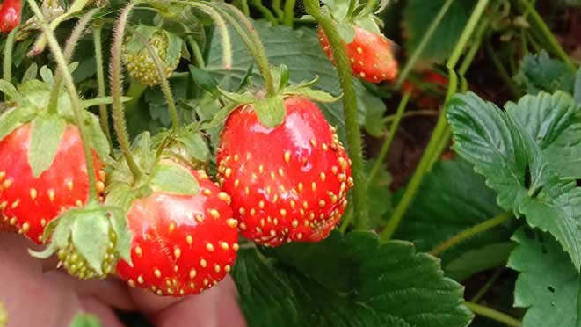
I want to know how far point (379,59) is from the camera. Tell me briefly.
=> The camera is separated from point (379,59) by 321mm.
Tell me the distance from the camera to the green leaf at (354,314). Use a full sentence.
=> The distance between the lens and the green leaf at (354,314) is 353mm.
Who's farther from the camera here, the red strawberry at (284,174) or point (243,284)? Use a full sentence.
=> Looking at the red strawberry at (284,174) and point (243,284), the one further back is point (243,284).
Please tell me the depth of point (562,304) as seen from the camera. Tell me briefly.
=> The image puts point (562,304) at a depth of 347mm.
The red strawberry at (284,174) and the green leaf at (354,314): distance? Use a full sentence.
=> The direct distance between the red strawberry at (284,174) and the green leaf at (354,314) works out to 81mm.
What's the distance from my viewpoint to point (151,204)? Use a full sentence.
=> From where the picture was taken, point (151,204) is about 275mm away.
